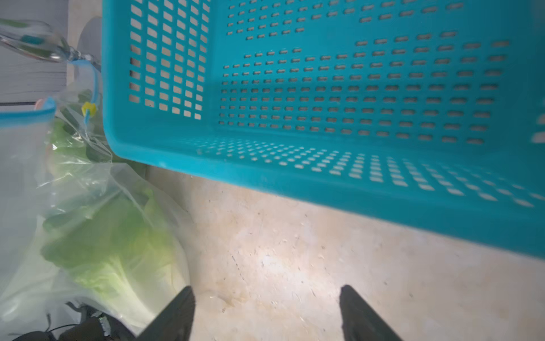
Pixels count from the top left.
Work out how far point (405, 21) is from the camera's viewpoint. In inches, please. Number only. 5.9
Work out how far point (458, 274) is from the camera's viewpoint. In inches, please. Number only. 5.8
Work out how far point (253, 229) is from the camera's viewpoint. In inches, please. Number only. 9.3
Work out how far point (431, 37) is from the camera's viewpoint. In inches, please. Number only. 5.7
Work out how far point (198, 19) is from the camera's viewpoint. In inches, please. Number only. 8.6
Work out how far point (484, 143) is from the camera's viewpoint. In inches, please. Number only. 5.3
